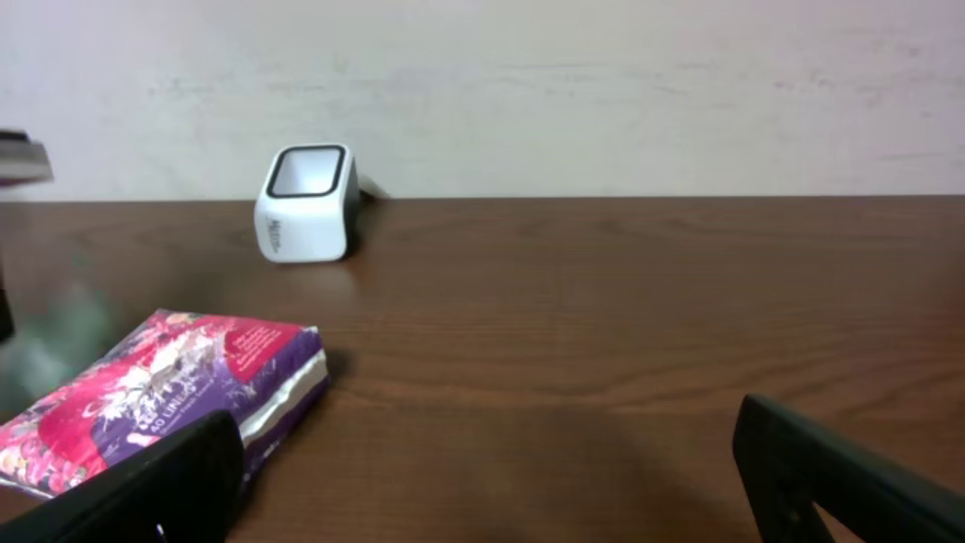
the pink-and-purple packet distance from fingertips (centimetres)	24
